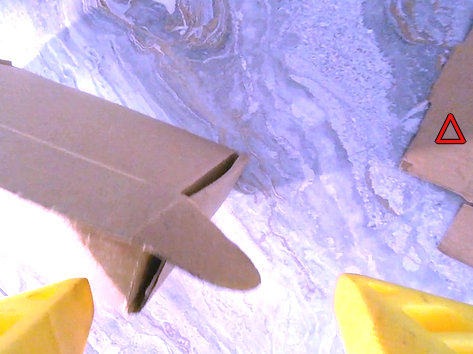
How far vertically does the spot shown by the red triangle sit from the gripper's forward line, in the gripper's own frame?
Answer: 9 mm up
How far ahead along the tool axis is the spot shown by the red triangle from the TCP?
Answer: about 124 mm
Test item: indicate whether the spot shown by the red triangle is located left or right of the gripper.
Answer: right
